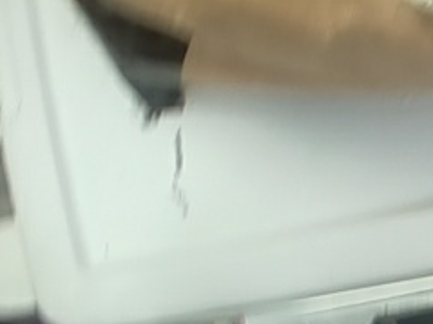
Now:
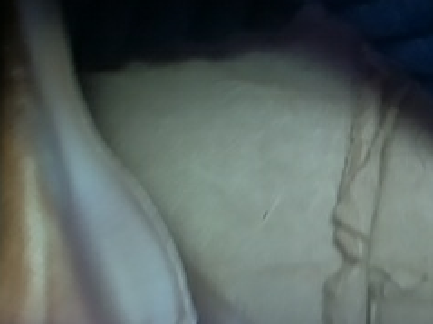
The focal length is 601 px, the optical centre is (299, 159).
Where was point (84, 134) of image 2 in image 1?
out of view
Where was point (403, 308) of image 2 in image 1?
out of view
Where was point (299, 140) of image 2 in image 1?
out of view
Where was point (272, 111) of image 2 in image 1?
out of view
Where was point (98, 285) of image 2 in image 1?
out of view
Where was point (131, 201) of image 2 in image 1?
out of view
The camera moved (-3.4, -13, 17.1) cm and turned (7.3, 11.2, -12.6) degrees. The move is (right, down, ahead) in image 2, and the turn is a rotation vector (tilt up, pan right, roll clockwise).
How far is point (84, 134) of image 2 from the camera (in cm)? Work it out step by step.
Same point in image 1: out of view, so can't triangulate
Depth ≈ 9.6 cm
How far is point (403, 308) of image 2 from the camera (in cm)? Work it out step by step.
Same point in image 1: out of view, so can't triangulate
Depth ≈ 11.0 cm
